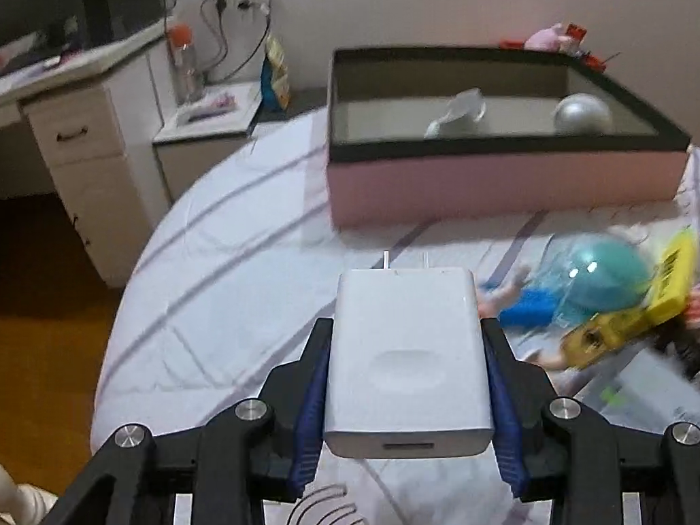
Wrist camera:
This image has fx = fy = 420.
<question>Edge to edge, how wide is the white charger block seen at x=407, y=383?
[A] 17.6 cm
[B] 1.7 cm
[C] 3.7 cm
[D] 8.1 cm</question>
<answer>[C] 3.7 cm</answer>
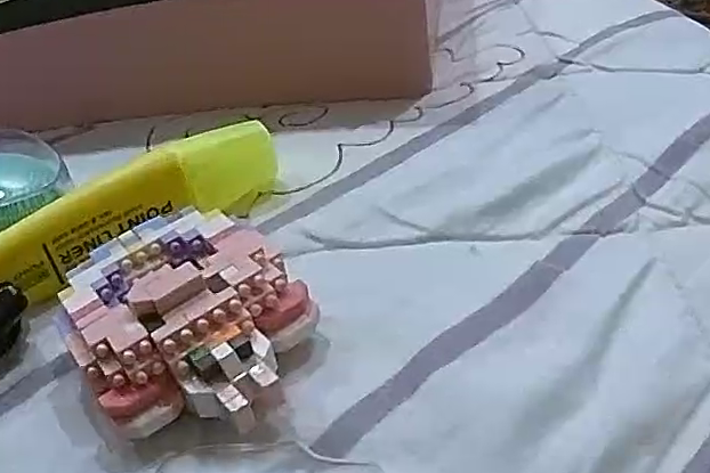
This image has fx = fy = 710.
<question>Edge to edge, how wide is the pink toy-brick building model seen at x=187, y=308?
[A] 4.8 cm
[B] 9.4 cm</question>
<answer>[A] 4.8 cm</answer>
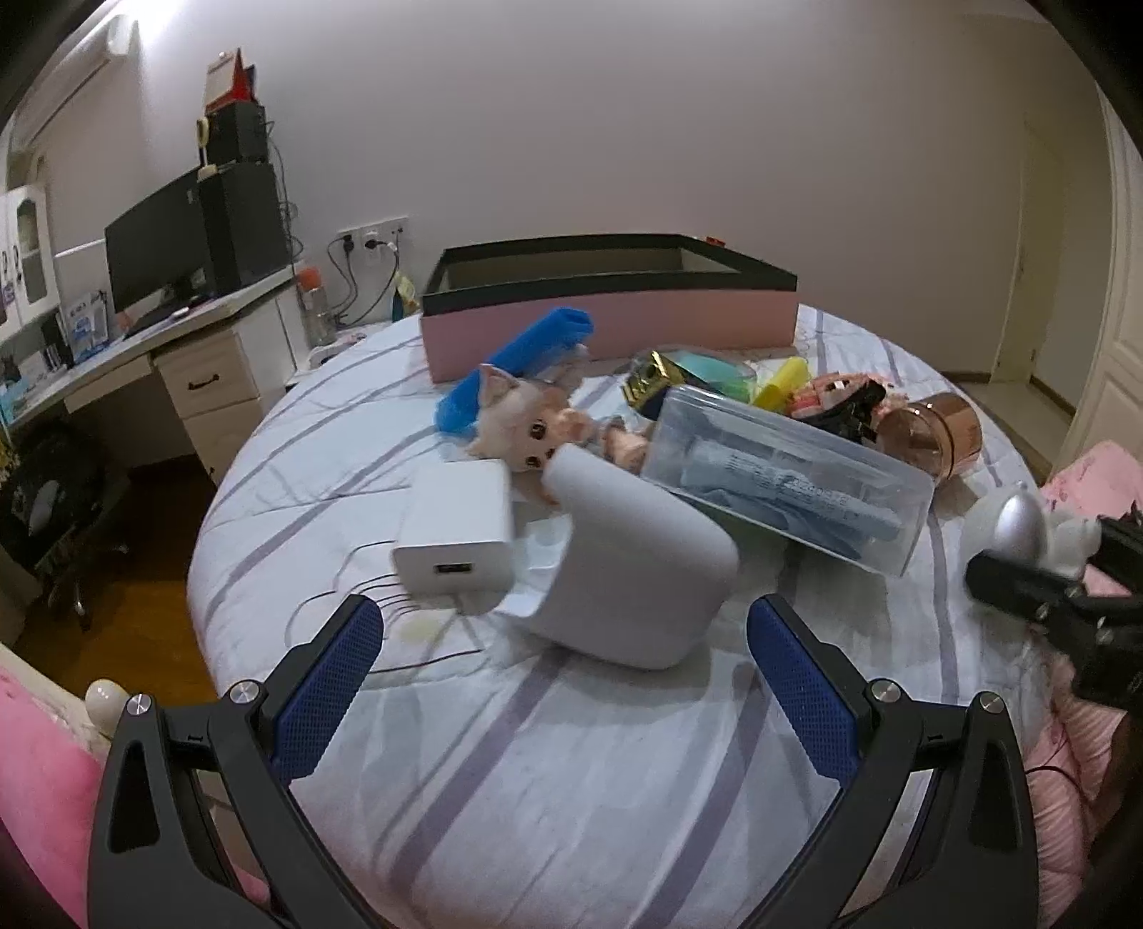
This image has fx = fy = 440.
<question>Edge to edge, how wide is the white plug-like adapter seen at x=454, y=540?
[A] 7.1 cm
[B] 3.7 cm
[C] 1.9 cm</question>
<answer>[B] 3.7 cm</answer>
